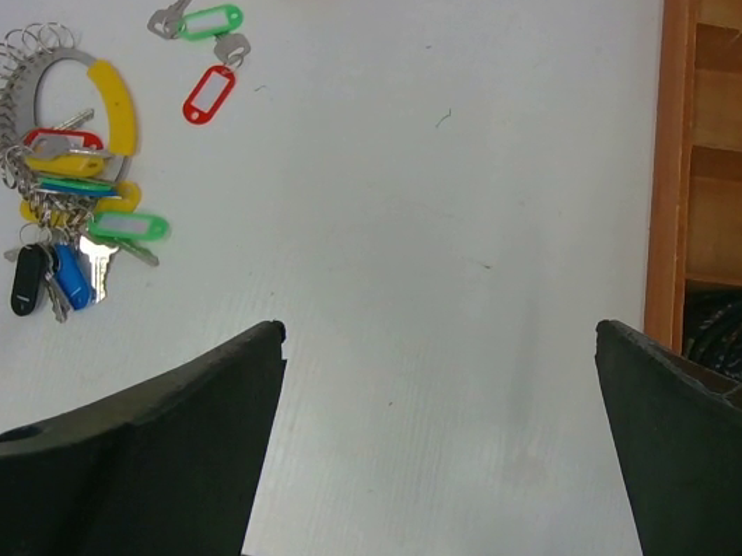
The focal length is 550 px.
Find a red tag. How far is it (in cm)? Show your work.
Pixel: (214, 86)
Endpoints: (191, 121), (227, 68)
Size in the image = √((227 - 191)² + (121 - 68)²) = 64 px
Physical size ≈ 4.7 cm
Distance = focal length · physical size / size in the image = 550 · 4.7 / 64 = 40.4 cm
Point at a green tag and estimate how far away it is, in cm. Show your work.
Pixel: (214, 21)
Endpoints: (180, 30), (242, 14)
Size in the image = √((242 - 180)² + (30 - 14)²) = 64 px
Physical size ≈ 4.7 cm
Distance = focal length · physical size / size in the image = 550 · 4.7 / 64 = 40.4 cm
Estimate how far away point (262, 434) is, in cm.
13.0
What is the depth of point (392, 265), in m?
0.366
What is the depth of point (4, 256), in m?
0.367
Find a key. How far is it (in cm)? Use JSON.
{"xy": [164, 23], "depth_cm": 40.3}
